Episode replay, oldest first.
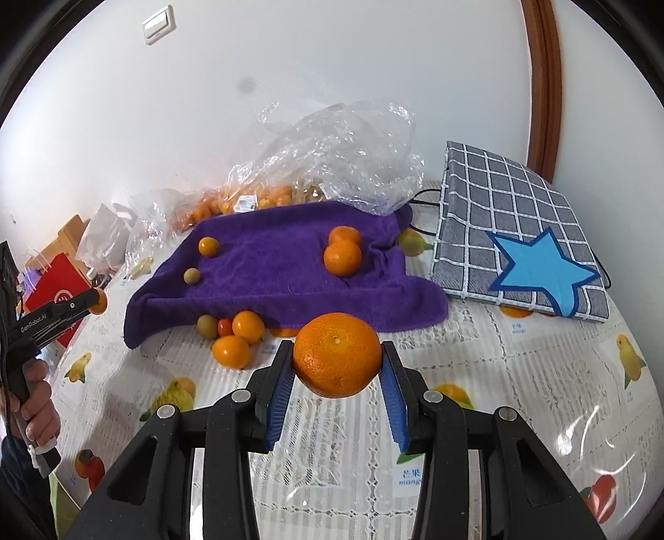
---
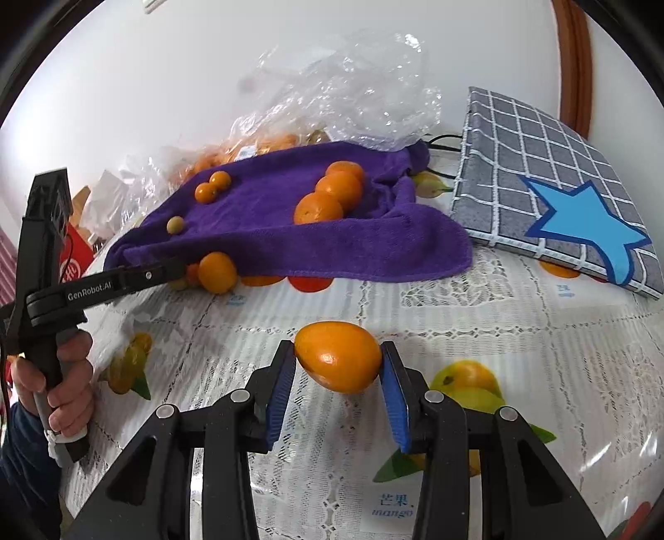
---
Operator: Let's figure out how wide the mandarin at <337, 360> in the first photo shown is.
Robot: ~3.8 cm
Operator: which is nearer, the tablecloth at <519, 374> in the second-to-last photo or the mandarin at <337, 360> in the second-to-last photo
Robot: the mandarin
